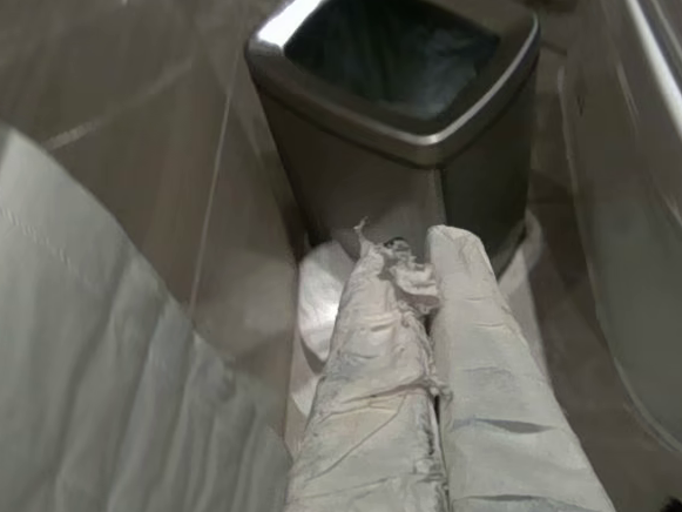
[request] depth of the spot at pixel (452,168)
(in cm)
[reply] Maybe 61 centimeters.
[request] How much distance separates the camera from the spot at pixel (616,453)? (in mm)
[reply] Roughly 709 millimeters.
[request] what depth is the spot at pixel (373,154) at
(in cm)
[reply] I'd estimate 62 centimeters.
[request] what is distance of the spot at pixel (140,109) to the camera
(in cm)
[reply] I'd estimate 50 centimeters.
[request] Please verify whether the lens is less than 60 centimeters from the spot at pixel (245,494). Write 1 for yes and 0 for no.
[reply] 1
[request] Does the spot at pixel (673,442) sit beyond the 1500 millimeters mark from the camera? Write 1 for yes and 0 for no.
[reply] 0
